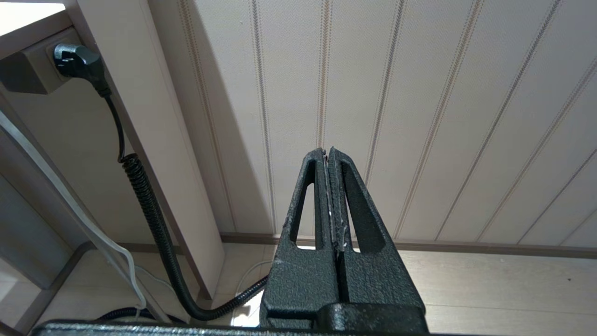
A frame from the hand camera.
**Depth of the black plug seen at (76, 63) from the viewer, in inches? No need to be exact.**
13 in

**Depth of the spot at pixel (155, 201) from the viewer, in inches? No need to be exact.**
19 in

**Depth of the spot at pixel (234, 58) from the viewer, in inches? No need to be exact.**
22 in

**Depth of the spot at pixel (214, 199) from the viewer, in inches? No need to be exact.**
32 in

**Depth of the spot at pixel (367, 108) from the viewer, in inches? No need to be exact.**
23 in

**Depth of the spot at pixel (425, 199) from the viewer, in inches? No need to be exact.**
28 in

